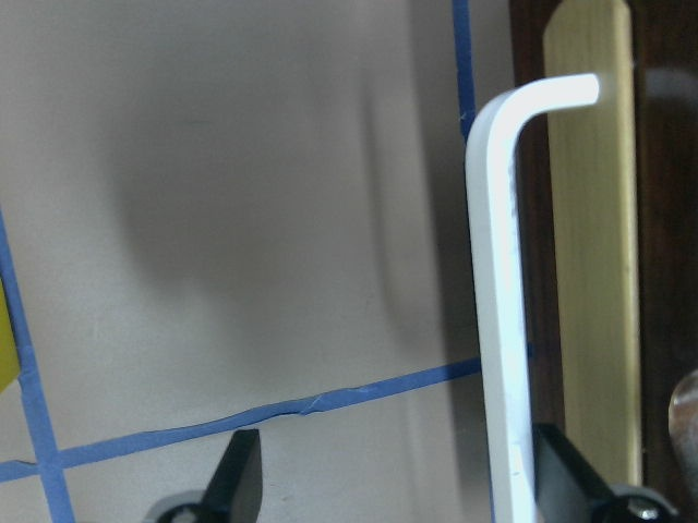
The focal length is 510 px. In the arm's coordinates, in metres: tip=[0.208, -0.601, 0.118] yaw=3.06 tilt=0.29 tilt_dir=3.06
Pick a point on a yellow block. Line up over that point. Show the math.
Yellow block: at (8, 351)
Where the gripper would land: (312, 345)
Offset right in the image: about -0.143 m
Offset up in the image: about 0.014 m
Image right, in the arm's axes = (cos(yaw), sin(yaw)) = (cos(3.06), sin(3.06)) = (-0.997, 0.082)
Image up, in the arm's axes = (-sin(yaw), cos(yaw)) = (-0.082, -0.997)
Move = offset right * image right + offset up * image up = -0.143 * (-0.997, 0.082) + 0.014 * (-0.082, -0.997) = (0.141, -0.026) m
Target = tip + move = (0.208, -0.601) + (0.141, -0.026) = (0.349, -0.627) m
Distance to move = sqrt(0.141^2 + (-0.026)^2) = 0.143 m
Lined up already (within 0.02 m)? 0.143 >= 0.02, so no
